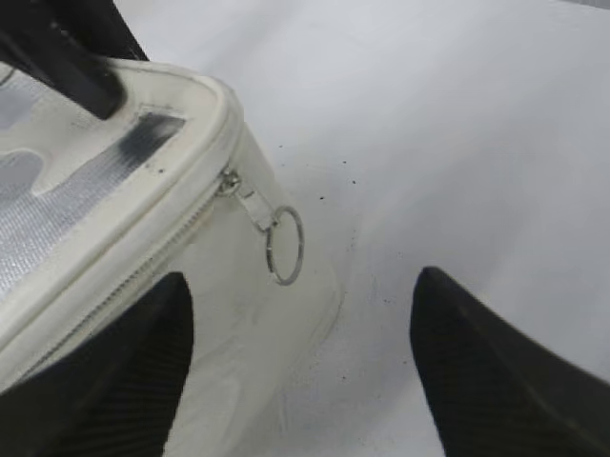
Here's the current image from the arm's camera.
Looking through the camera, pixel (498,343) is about 3.3 inches away.
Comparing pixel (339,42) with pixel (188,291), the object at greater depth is pixel (339,42).
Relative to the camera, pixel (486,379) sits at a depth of 3.1 inches.
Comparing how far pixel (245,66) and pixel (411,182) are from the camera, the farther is pixel (245,66).
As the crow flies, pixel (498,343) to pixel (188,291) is 2.8 inches.
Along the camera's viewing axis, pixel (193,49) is 15.9 inches out.
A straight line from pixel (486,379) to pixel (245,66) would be 13.3 inches long.
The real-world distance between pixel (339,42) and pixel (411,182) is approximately 5.7 inches.
